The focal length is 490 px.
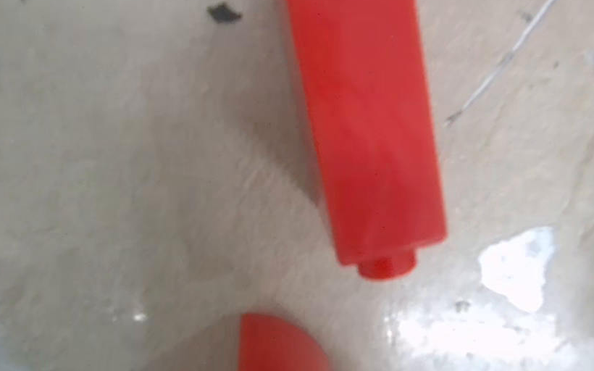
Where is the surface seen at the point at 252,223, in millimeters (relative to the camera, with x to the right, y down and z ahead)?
(-9, 7, 97)

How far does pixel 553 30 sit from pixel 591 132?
21mm

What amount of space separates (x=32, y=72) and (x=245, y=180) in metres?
0.041

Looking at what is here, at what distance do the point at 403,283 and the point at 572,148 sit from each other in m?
0.044

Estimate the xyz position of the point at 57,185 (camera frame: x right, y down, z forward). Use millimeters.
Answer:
(-44, 0, 94)

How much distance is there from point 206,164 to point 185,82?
15 mm

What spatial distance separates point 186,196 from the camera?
0.095 metres

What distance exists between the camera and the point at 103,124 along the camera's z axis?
9.3cm

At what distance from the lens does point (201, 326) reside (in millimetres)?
100

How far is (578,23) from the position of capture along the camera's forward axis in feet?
0.305

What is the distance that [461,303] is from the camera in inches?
4.00

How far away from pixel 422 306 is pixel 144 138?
64 mm

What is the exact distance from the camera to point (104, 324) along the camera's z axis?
99 mm

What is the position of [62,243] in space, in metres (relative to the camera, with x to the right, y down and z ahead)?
(-0.044, 0.011, 0.096)

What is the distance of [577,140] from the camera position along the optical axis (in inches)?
3.81

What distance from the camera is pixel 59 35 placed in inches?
3.54

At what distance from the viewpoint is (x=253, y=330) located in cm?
9.6

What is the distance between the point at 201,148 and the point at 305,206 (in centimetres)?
2.2
